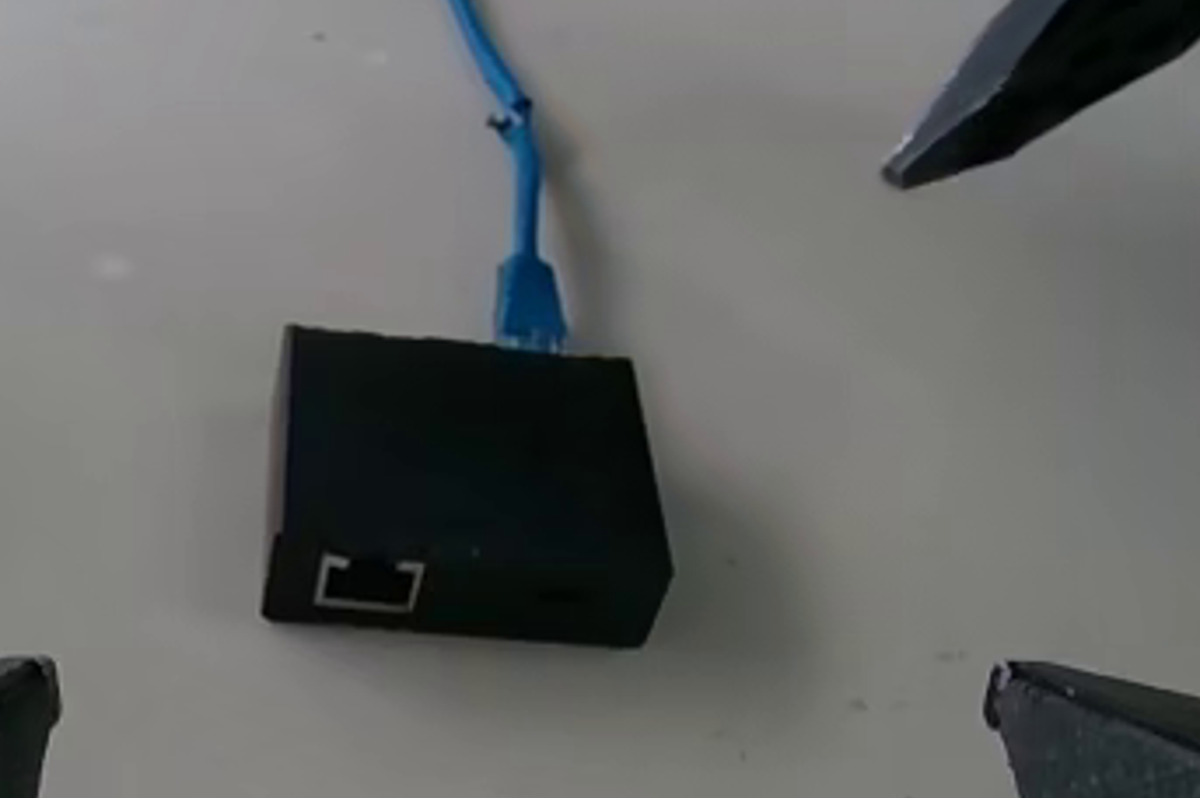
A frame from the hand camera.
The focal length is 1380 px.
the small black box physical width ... 5.9 centimetres
